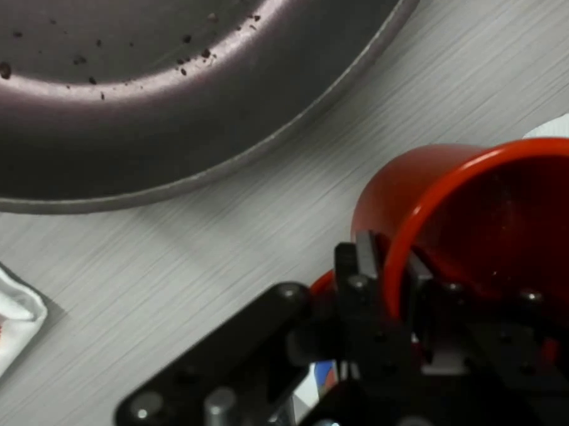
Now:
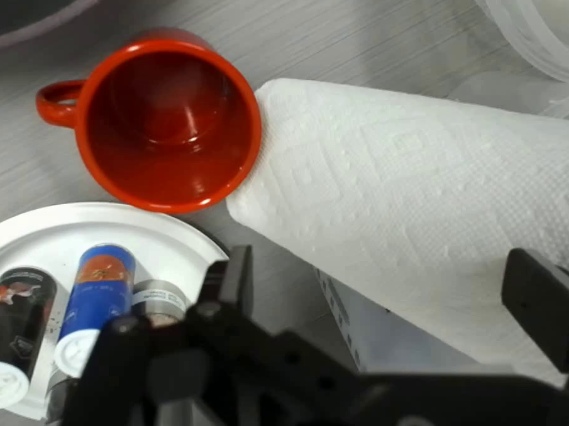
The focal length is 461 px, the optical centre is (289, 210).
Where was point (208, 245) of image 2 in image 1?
hidden
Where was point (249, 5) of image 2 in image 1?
[494, 35]
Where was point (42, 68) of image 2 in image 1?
[263, 166]
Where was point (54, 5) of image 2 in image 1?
[295, 98]
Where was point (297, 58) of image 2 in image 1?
[558, 83]
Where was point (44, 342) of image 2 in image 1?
out of view
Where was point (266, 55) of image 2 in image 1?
[517, 89]
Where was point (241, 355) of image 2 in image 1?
on the gripper
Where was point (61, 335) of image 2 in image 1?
out of view
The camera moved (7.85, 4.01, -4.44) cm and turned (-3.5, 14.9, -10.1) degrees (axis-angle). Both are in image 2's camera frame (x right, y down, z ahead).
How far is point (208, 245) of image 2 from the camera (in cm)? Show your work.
Match in image 1: hidden, so can't triangulate
Estimated depth ≈ 34.7 cm
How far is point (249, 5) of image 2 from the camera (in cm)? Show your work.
Match in image 1: (494, 35)
Lens distortion: small
Corrected for the turn = (494, 35) rotated by (3.5, -14.9, 10.1) degrees = (393, 45)
Disparity in x = 393 - 249 = 144 px
Pixels from centre = 393 - 289 = 104 px
Depth = (focal length × move right - pixels from centre × move ahead) / disparity = (461 × 7.85 - 104 × (-4.44)) / 144 = (3618.85 - (-461.76)) / 144 = 4080.61 / 144 = 28.3 cm
